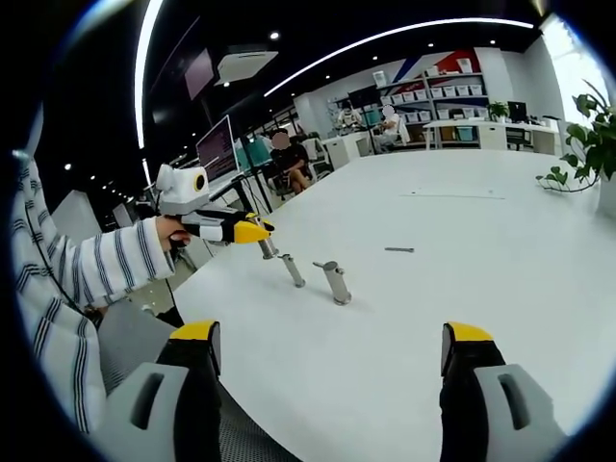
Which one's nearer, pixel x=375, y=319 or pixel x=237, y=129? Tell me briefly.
Pixel x=375, y=319, I think.
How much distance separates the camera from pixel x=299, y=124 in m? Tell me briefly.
Approximately 5.465 m.
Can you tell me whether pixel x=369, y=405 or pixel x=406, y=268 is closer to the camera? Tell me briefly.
The closer one is pixel x=369, y=405.
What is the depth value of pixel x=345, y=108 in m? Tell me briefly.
4.813 m, roughly.
